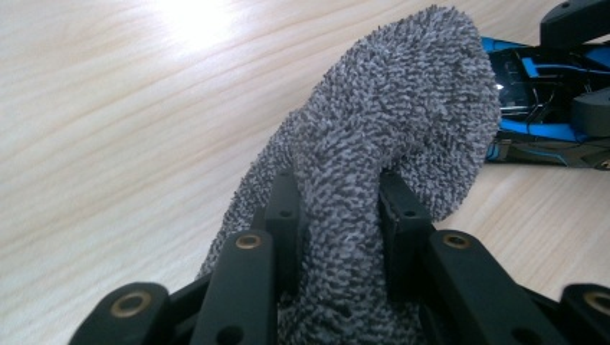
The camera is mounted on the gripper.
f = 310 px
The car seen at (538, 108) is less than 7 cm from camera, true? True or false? False
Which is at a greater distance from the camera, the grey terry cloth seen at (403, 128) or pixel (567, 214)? Pixel (567, 214)
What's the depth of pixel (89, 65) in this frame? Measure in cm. 15.3 cm
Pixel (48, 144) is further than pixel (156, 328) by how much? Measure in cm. 8.2 cm
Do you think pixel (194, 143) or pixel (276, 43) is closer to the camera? Pixel (194, 143)
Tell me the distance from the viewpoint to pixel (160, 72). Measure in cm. 15.7 cm
